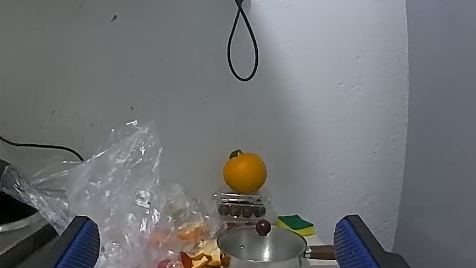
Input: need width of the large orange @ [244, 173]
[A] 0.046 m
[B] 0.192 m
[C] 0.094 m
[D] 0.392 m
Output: C
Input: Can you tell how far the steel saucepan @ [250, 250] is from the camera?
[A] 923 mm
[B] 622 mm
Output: B
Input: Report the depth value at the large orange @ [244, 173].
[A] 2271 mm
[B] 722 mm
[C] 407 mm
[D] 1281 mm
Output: B
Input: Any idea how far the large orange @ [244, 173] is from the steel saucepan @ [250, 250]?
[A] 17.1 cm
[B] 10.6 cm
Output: A
